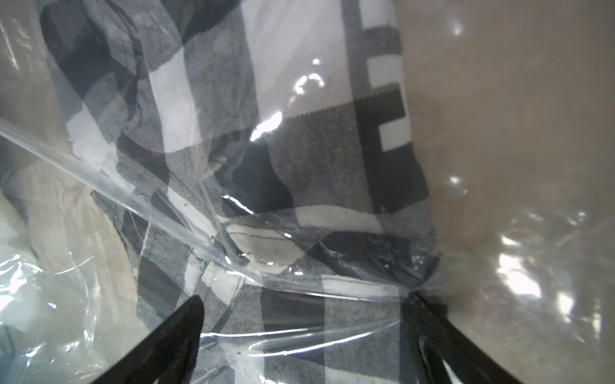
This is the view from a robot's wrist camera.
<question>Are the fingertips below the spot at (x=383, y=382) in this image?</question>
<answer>No</answer>
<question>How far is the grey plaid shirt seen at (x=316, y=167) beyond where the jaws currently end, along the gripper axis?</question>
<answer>0.018 m</answer>
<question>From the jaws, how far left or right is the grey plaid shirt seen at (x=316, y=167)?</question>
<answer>Right 0.004 m</answer>
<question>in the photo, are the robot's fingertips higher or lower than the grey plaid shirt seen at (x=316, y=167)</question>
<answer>Lower</answer>
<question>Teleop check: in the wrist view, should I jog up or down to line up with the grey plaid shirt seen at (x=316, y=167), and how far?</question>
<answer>Up 0.057 m</answer>
